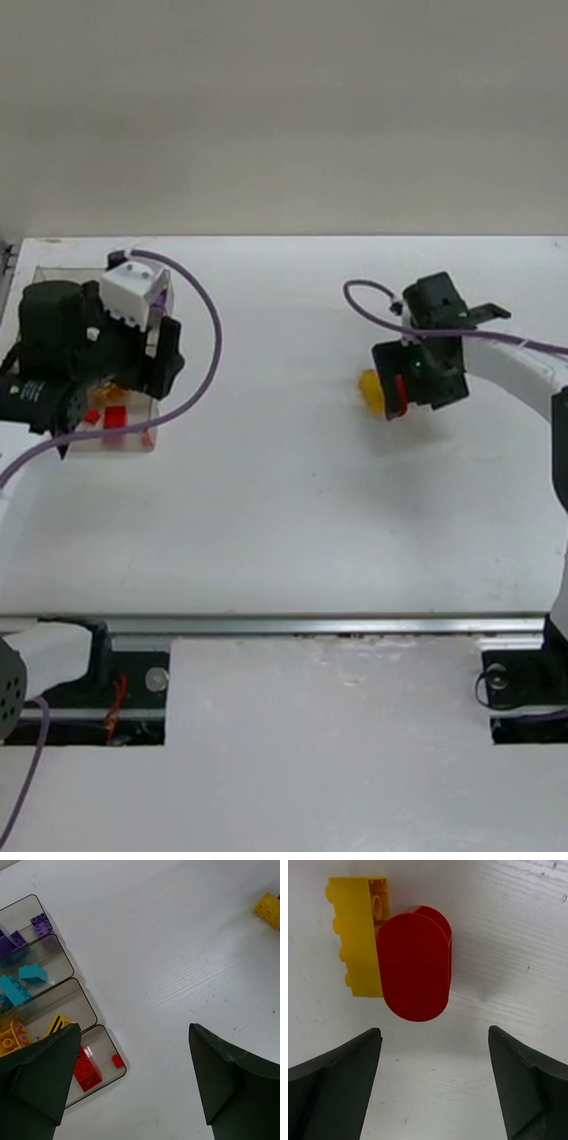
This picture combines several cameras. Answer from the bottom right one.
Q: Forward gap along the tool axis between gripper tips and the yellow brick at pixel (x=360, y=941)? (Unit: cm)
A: 1.8
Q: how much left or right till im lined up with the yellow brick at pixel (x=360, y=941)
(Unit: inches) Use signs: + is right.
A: -1.5
